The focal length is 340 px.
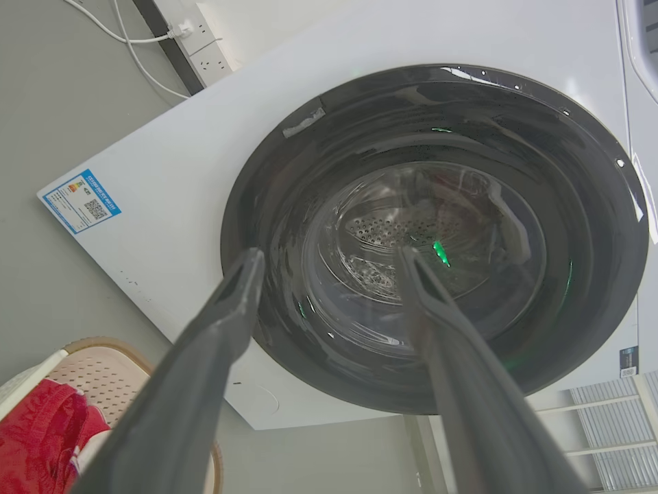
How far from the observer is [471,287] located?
49.1 cm

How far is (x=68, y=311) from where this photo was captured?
1.659 feet

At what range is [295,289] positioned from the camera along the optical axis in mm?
470

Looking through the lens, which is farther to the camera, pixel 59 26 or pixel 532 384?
pixel 59 26

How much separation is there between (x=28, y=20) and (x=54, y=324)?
1.833 feet

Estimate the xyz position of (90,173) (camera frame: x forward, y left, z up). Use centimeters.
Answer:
(44.6, 32.0, 9.8)

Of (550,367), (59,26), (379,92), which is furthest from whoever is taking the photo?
(59,26)

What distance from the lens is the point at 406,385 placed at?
522mm

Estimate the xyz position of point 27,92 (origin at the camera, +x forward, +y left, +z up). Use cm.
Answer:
(54.6, 51.0, 26.1)

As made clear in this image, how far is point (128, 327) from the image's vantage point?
1.910ft

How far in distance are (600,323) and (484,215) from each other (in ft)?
0.63

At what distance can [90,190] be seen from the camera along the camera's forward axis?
1.511ft

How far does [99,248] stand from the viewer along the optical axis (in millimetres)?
520

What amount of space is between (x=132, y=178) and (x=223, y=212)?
128 mm

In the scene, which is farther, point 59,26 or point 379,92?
point 59,26

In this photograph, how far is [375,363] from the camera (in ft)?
1.72

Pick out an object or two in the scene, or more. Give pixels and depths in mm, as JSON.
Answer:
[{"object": "power strip", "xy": [203, 48], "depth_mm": 895}, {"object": "basket", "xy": [98, 371], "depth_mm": 437}]

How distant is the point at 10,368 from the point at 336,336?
427mm
